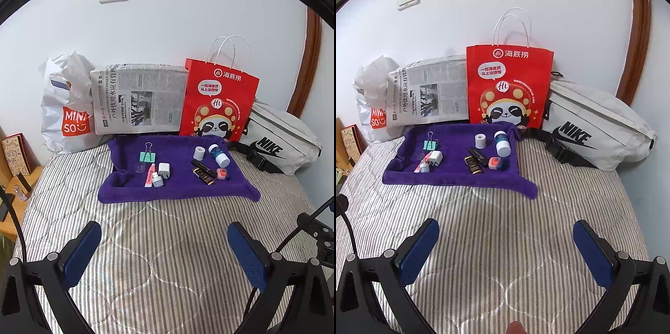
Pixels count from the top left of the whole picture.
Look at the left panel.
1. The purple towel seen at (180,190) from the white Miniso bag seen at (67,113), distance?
The distance is about 0.357 meters.
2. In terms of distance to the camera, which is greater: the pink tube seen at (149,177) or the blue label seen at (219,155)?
The blue label is further away.
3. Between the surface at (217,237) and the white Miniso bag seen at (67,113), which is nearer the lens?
The surface at (217,237) is closer.
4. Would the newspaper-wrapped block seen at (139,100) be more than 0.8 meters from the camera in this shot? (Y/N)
N
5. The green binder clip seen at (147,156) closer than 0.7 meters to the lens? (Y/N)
Y
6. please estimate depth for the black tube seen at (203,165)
About 0.425 meters.
